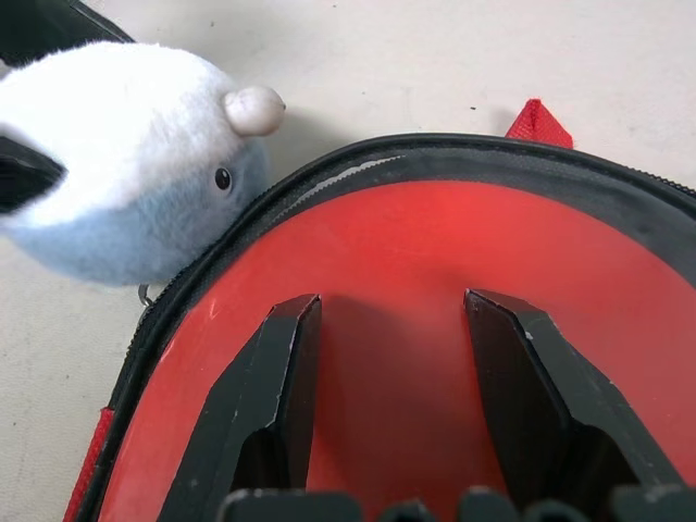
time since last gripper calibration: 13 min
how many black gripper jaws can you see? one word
Two
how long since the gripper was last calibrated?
It was last calibrated 13 minutes ago.
Given the point at (x=487, y=452) and the point at (x=165, y=198), return the one closer to the camera.
The point at (x=487, y=452).
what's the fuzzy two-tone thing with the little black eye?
It's a blue and white plush toy.
Give me the direct distance from the point at (x=165, y=198) to the case at (x=435, y=327). Use centimeters.
Approx. 8 cm.
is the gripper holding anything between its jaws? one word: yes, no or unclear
No
